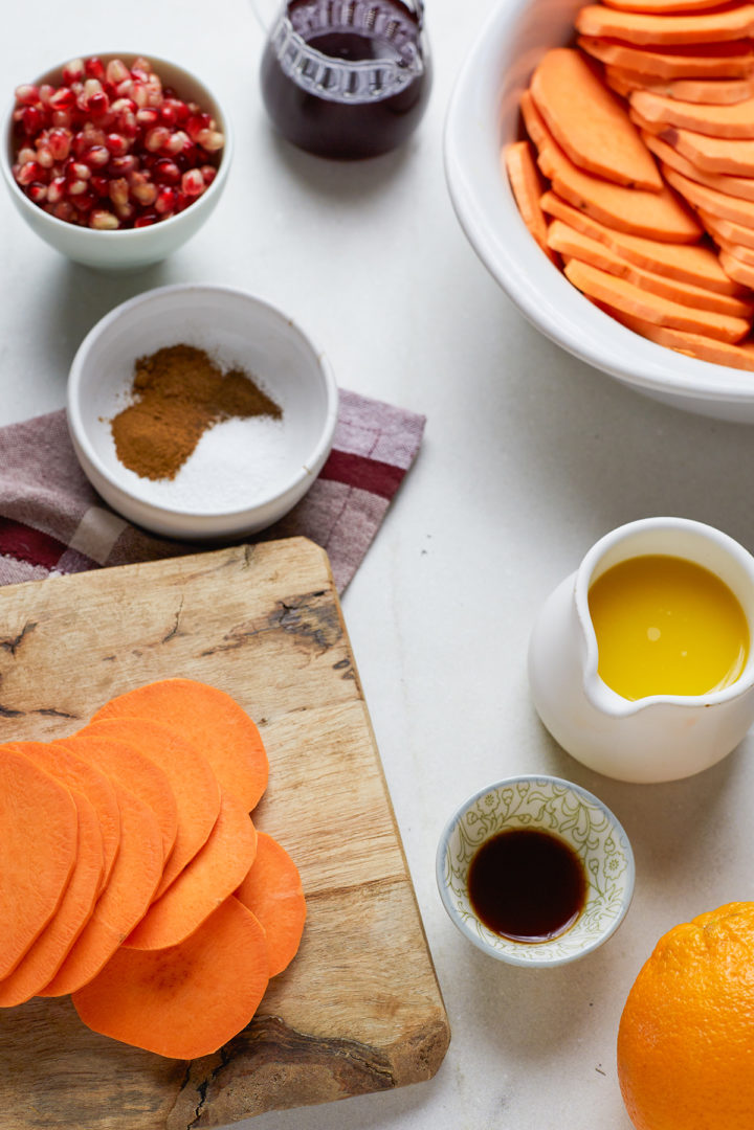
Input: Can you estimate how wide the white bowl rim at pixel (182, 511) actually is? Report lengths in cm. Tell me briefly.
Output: roughly 9.9 cm
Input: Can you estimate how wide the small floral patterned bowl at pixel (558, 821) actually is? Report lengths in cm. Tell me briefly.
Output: roughly 6.9 cm
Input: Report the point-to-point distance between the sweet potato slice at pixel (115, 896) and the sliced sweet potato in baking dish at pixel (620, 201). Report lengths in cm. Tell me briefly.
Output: Just about 30.6 cm.
